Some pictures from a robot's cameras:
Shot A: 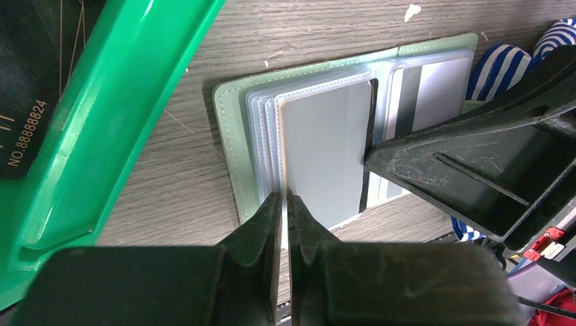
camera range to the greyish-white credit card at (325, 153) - 15.2 cm
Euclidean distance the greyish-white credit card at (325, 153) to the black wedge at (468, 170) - 7.5 cm
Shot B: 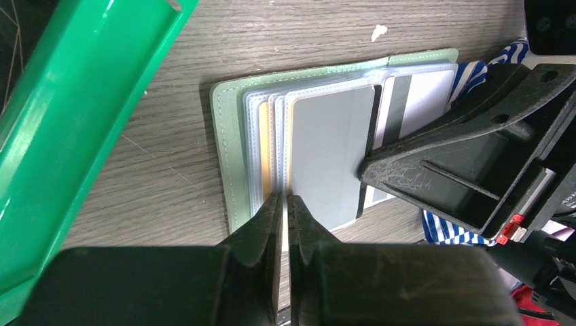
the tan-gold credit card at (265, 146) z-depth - 13.7 cm
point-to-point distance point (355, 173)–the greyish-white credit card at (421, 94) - 6.0 cm
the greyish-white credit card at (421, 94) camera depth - 17.1 cm
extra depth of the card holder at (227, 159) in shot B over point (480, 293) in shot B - 10.7 cm
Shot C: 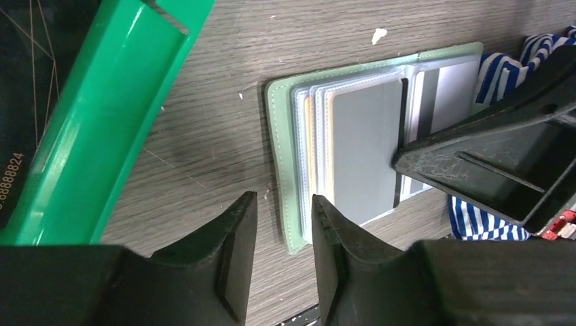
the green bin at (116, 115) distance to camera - 7.9 cm
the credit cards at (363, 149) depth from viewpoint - 17.2 cm
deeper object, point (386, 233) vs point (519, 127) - point (386, 233)
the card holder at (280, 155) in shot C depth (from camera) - 15.3 cm
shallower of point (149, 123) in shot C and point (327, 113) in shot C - point (149, 123) in shot C
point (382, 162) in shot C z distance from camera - 18.5 cm
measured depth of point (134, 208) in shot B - 12.7 cm
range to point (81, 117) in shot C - 7.2 cm
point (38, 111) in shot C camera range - 9.1 cm
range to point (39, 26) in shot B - 7.8 cm
